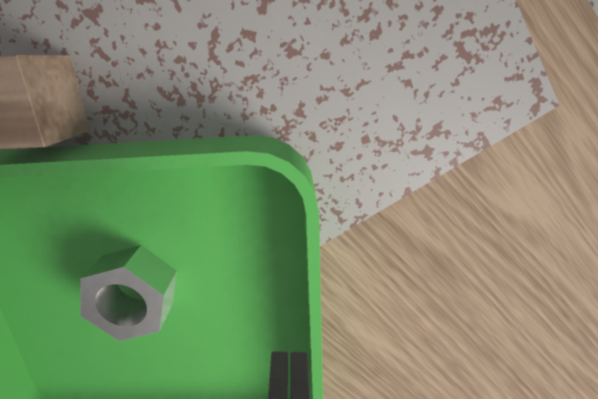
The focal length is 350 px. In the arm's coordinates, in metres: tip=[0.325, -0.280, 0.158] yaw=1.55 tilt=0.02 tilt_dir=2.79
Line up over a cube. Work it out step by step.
Cube: pixel (12, 100)
Spot straight below the gripper: (289, 267)
Gap right in the picture ≈ -0.098 m
Gap up in the picture ≈ 0.086 m
Picture right, in the arm's axes = (cos(yaw), sin(yaw)) = (cos(1.55), sin(1.55)) = (0.021, 1.000)
Picture up, in the arm's axes = (-sin(yaw), cos(yaw)) = (-1.000, 0.021)
Move = gap right * picture right + gap up * picture up = -0.098 * (0.021, 1.000) + 0.086 * (-1.000, 0.021) = (-0.088, -0.096) m
Goal = tip + move = (0.325, -0.280) + (-0.088, -0.096) = (0.237, -0.376) m
Distance to move = sqrt((-0.088)^2 + (-0.096)^2) = 0.130 m
Lined up to begin with (within 0.02 m)? 0.130 >= 0.02, so no
